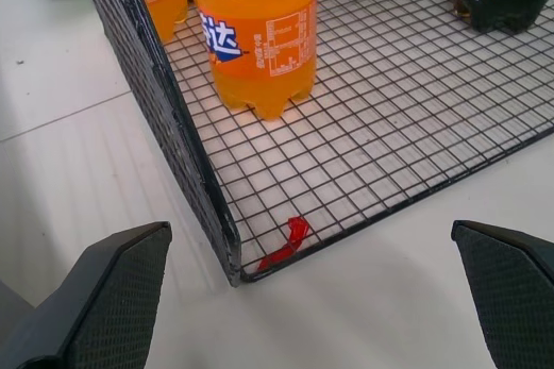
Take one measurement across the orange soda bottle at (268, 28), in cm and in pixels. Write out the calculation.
Physical size ≈ 5.6 cm
Edge pixels: (203, 28), (315, 28)
Size in the image = 315 − 203 = 112 px
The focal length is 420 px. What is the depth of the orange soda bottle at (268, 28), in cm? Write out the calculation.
Depth = focal length × physical size / size in the image = 420 × 5.6 / 112 = 21.0 cm
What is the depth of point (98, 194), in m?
0.223
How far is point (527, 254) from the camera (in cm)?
7.5
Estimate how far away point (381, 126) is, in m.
0.239
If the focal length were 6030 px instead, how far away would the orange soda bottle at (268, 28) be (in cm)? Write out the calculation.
Depth = focal length × physical size / size in the image = 6030 × 5.6 / 112 = 301.5 cm
